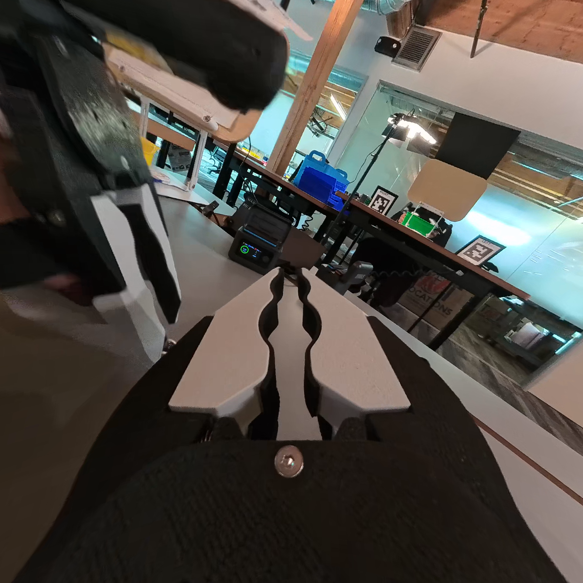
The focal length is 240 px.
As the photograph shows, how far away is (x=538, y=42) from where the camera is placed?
8.367 feet

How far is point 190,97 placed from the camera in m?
0.490

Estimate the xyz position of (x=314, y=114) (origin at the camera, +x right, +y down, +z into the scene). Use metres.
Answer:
(0.387, -2.952, 4.075)

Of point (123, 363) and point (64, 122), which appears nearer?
point (64, 122)

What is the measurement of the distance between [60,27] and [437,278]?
13.022 ft

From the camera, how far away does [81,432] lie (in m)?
0.124

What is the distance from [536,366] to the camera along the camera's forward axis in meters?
3.181

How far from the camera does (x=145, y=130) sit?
559mm

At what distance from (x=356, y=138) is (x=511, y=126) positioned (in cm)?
180.9

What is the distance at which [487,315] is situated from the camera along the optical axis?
362.6 centimetres

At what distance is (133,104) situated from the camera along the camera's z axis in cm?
66.1

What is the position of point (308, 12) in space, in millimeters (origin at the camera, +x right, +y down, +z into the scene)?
(259, -4217, 3694)

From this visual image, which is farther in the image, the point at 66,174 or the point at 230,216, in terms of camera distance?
the point at 230,216

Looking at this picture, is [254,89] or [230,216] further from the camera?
[230,216]

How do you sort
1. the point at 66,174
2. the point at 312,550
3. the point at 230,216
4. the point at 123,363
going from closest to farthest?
the point at 312,550 < the point at 66,174 < the point at 123,363 < the point at 230,216

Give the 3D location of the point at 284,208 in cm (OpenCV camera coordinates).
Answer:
(-7.2, -88.1, 259.5)

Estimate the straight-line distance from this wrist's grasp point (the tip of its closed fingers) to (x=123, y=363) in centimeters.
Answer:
12.9

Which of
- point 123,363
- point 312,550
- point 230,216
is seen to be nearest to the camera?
point 312,550

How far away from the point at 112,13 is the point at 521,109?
4179 mm

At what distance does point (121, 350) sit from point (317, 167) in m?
2.195

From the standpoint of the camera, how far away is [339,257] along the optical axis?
412.4 cm

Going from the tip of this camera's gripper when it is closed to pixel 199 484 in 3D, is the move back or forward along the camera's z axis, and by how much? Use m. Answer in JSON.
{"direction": "back", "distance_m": 0.107}

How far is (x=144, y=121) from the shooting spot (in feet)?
1.794

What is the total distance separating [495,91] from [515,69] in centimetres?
23.4

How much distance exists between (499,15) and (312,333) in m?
4.535

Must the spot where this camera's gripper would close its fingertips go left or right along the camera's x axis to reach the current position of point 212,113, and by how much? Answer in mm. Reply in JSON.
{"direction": "left", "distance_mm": 158}

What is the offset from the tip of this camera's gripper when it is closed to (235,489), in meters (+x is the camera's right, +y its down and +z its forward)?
(-0.010, 0.050, -0.107)
